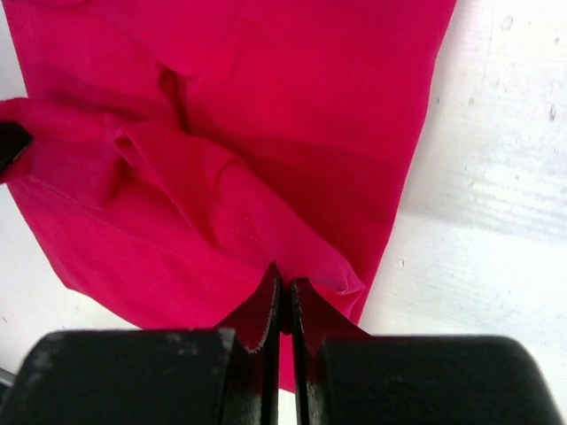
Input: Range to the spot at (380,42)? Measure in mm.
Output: 134
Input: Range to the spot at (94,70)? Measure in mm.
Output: 177
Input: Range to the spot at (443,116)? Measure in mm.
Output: 150
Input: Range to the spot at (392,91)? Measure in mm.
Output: 141
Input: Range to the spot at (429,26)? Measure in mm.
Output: 129
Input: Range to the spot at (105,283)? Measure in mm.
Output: 222
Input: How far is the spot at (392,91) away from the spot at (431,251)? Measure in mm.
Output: 86
